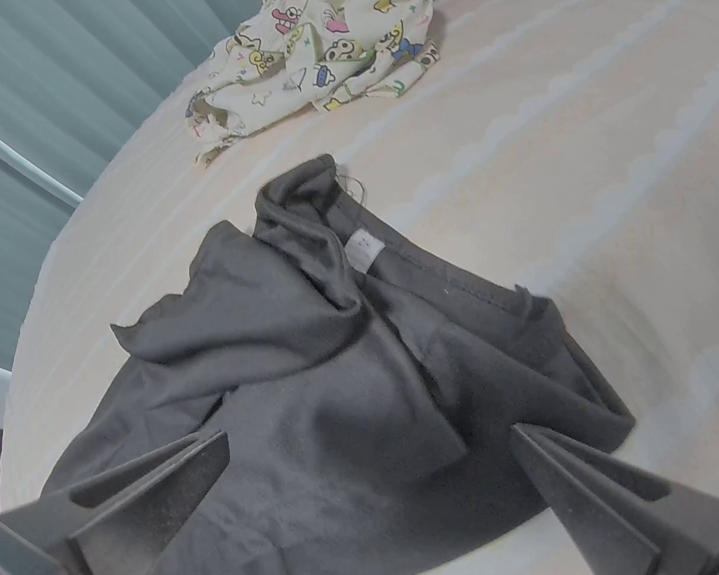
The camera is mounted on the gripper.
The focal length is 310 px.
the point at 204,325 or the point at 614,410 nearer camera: point at 614,410
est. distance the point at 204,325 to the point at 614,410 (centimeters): 18.5
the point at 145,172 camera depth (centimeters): 50.3
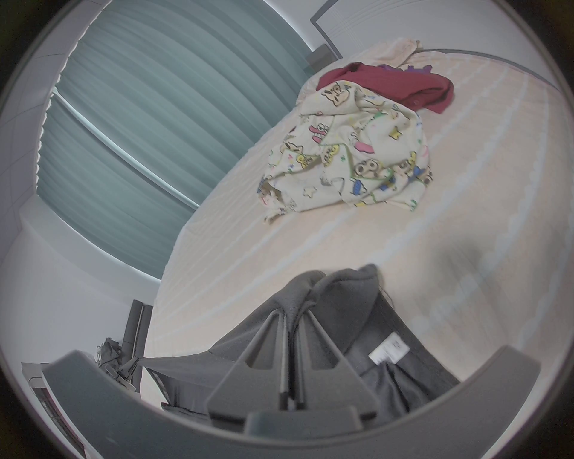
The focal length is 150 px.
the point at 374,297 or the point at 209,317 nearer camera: point at 374,297
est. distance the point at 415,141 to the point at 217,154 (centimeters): 146.5
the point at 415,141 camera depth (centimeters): 13.2
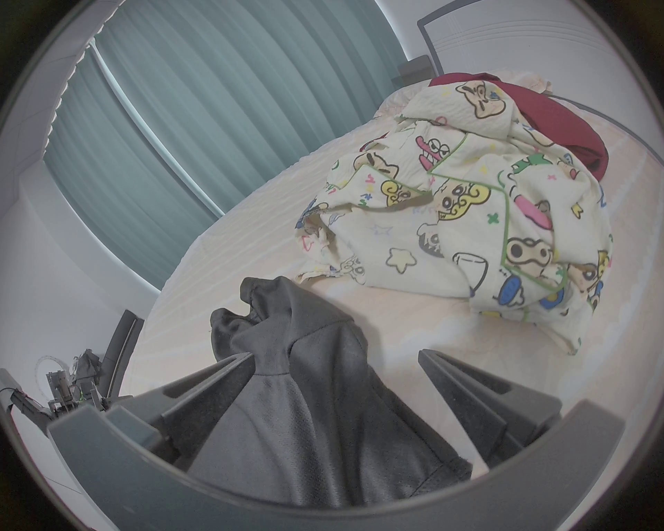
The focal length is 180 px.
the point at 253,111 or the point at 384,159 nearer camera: point at 384,159
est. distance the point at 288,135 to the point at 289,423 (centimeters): 139.0
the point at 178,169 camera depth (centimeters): 100.4
